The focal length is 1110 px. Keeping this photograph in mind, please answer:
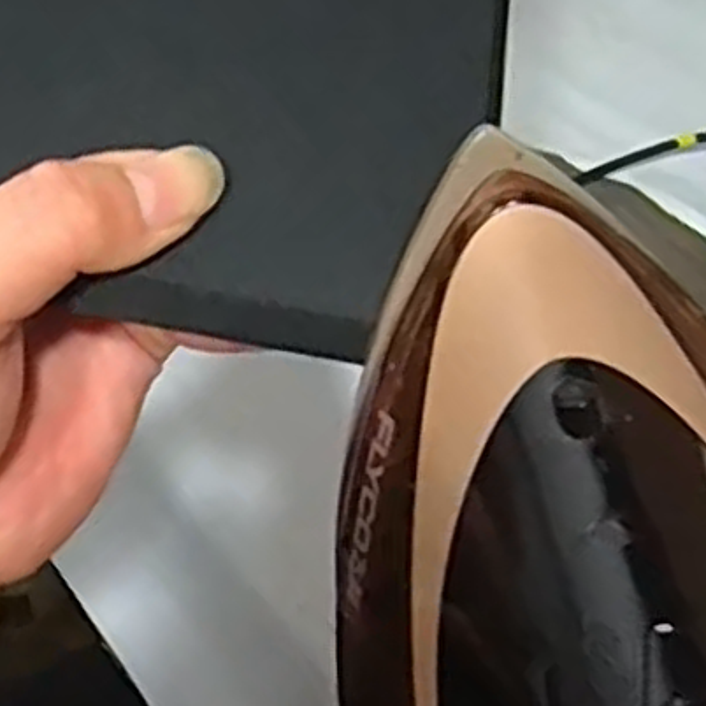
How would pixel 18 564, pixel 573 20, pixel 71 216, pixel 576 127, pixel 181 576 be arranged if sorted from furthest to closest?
pixel 573 20 > pixel 576 127 > pixel 181 576 > pixel 18 564 > pixel 71 216

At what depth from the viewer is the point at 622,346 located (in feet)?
0.592

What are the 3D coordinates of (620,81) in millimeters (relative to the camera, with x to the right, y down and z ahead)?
(178, -181, 748)

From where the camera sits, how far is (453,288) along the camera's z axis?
18.1 cm

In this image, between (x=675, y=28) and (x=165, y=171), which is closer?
(x=165, y=171)

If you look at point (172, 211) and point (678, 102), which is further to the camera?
point (678, 102)

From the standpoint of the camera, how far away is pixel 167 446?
1.820ft

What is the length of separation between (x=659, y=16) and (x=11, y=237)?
705 mm

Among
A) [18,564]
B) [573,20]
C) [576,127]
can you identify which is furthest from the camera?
[573,20]

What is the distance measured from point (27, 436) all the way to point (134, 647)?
36.0cm

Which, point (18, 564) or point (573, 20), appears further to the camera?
point (573, 20)

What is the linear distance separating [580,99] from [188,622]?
0.413 meters

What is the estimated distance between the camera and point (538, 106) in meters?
0.705

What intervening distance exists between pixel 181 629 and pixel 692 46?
529 millimetres

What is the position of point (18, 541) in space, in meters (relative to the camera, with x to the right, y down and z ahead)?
(-0.067, 0.038, 0.223)

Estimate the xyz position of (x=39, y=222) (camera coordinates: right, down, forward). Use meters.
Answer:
(-0.051, -0.021, 0.177)

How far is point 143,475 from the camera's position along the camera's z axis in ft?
1.834

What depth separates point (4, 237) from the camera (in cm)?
17.7

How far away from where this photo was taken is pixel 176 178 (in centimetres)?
19.3

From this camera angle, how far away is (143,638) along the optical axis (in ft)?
1.808

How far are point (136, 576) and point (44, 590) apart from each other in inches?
2.34

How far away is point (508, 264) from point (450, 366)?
0.063ft

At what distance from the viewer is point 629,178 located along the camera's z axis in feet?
2.245
